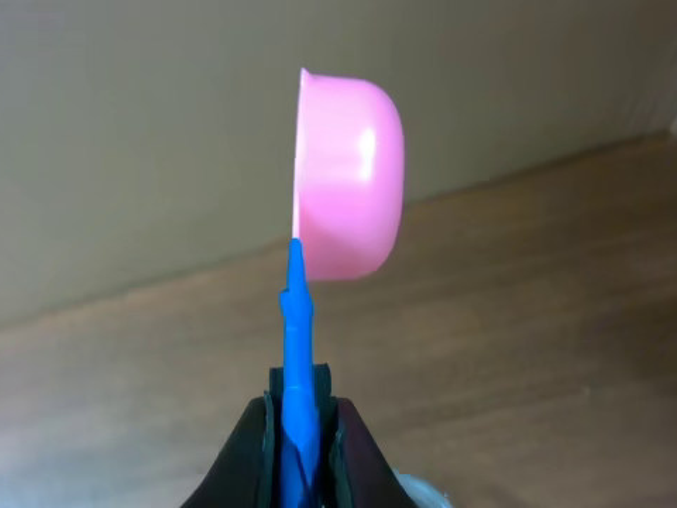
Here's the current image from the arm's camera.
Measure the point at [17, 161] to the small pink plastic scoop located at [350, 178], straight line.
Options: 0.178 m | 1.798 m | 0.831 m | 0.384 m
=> 0.384 m
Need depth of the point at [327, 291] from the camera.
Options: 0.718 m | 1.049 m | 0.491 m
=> 0.491 m
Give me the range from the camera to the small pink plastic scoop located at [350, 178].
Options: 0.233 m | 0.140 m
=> 0.140 m
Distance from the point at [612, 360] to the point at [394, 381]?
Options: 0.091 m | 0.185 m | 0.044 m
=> 0.185 m
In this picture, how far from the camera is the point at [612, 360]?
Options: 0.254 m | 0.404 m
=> 0.404 m
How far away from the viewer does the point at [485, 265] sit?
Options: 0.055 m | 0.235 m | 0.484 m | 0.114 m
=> 0.484 m
